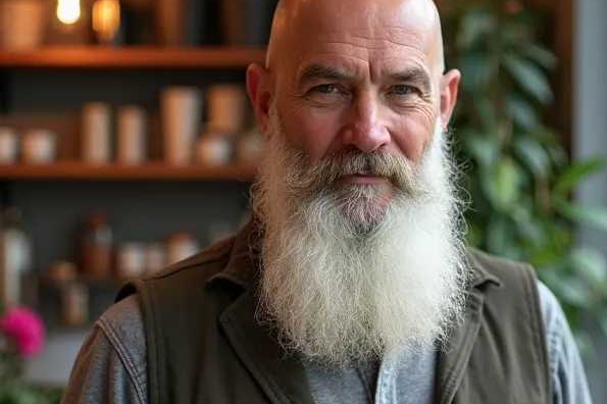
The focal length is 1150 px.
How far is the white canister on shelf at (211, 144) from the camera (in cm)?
398.4
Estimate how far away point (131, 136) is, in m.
4.051
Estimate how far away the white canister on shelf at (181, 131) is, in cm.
402.3
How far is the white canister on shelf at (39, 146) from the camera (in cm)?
402.7
